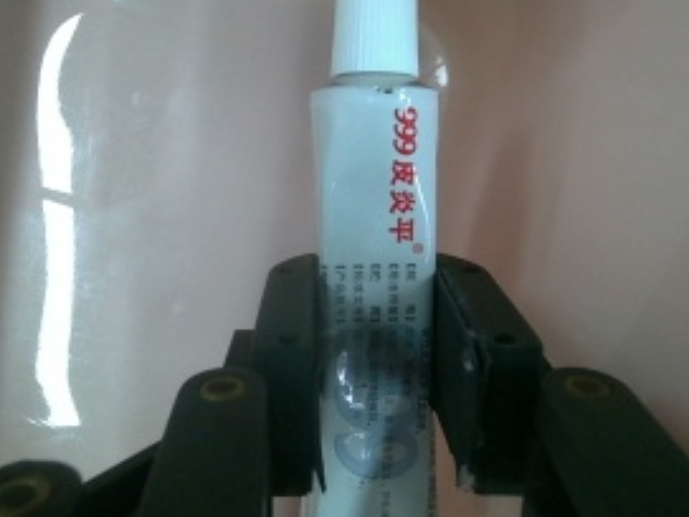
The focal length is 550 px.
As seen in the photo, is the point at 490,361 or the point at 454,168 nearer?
the point at 490,361

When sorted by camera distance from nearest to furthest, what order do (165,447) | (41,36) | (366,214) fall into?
(165,447) → (366,214) → (41,36)

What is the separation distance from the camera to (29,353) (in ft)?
0.515

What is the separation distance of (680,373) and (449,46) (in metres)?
0.125

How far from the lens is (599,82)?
11.0 centimetres

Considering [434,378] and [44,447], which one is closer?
[434,378]

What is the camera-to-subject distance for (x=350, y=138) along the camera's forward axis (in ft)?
0.291

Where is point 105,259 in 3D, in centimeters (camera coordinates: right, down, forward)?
(-7.1, 0.0, 16.0)

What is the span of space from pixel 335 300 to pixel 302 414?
23mm

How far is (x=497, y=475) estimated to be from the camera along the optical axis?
0.078m

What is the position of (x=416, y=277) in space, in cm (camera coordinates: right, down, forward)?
(1.2, 0.3, 9.3)

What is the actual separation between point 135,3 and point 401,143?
0.110m

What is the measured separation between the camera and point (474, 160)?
170 millimetres

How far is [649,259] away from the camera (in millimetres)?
93

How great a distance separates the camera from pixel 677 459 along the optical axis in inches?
2.36

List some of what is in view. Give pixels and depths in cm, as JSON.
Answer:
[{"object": "white tube", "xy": [376, 153], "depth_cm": 8.9}, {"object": "pink inner wall", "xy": [670, 153], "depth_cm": 9.2}]

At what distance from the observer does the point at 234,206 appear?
0.551ft
